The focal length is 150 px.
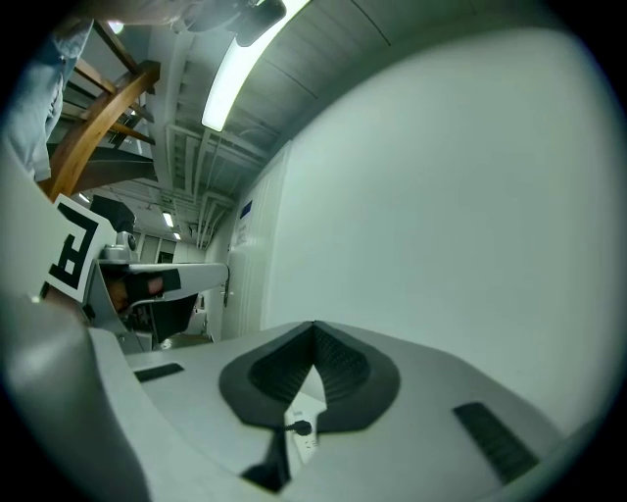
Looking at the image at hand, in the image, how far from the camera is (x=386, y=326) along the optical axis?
0.943 ft

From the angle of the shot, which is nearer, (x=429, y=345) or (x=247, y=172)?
(x=429, y=345)

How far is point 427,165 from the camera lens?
10.78 inches

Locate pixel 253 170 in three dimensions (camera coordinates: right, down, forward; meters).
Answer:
(-0.649, -0.823, 1.372)

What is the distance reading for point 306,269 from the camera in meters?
0.515

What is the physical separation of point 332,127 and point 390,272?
0.672 metres

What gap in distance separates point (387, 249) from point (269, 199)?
2.585 ft

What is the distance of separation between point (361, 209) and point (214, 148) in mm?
1481

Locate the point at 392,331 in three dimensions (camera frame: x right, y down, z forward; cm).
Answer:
(16.6, 17.9, 27.5)

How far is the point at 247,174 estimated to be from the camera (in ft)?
5.015

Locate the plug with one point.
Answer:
(301, 427)

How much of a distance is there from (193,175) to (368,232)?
6.895ft

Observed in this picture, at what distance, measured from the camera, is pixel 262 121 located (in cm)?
104.1

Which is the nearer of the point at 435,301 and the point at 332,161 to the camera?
the point at 435,301

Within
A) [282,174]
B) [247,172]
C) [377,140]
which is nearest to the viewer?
[377,140]

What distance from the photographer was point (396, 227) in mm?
316

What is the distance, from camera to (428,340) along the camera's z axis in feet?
0.719

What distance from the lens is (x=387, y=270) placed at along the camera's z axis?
0.315 metres
